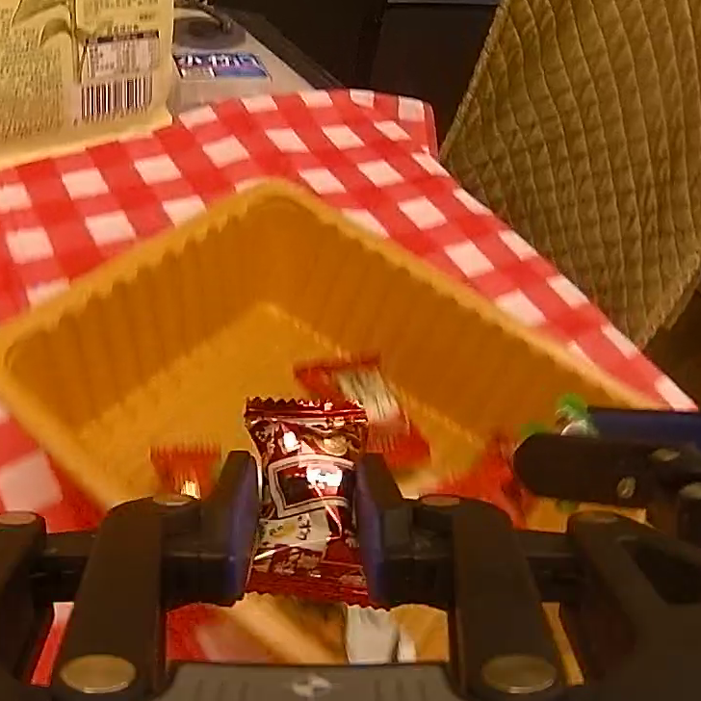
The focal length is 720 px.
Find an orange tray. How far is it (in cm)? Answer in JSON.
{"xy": [154, 350], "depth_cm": 36.5}
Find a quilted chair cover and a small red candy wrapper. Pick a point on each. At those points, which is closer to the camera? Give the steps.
Quilted chair cover: at (636, 90), depth ≈ 79.5 cm
Small red candy wrapper: at (357, 381), depth ≈ 36.0 cm
Depths: 36.0 < 79.5
Closer: small red candy wrapper
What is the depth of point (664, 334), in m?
1.745
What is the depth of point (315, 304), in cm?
41.7
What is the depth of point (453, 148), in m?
1.013
